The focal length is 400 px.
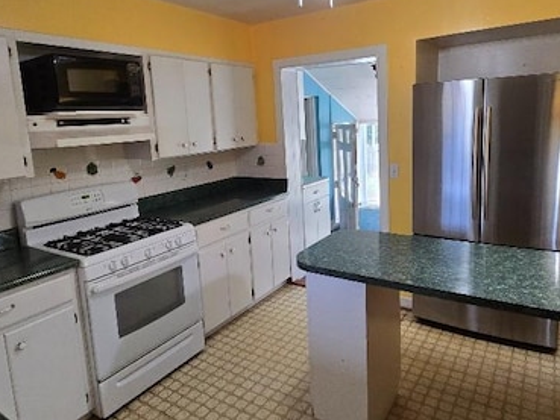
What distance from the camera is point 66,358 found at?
2120 mm

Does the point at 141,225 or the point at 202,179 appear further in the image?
the point at 202,179

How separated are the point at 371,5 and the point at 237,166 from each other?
1.89 metres

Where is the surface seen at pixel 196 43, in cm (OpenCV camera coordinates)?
(-66, -134, 313)

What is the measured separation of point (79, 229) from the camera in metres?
2.62

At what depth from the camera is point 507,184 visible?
8.22 feet

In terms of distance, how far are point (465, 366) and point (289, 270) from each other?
1776 millimetres

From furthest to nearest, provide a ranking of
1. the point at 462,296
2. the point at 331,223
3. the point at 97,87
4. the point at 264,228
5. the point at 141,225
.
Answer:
the point at 331,223 > the point at 264,228 > the point at 141,225 > the point at 97,87 > the point at 462,296

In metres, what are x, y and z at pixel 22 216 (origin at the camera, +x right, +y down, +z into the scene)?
(-1.45, 0.02, 2.34)

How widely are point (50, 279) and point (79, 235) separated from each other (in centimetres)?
60

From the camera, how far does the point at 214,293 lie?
300cm

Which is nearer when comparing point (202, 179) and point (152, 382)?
point (152, 382)

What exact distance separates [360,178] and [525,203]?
117 inches

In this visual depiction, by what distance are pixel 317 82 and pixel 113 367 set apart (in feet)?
12.9

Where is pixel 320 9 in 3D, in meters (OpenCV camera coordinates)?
(0.34, -1.64, 3.14)

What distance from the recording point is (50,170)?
2.52m

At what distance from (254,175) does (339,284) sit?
2233 millimetres

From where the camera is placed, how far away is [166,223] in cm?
271

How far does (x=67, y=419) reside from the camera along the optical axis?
2.18 metres

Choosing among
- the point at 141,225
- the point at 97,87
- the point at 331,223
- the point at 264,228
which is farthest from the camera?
the point at 331,223

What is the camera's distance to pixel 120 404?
2.35 meters

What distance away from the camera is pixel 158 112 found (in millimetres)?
2761
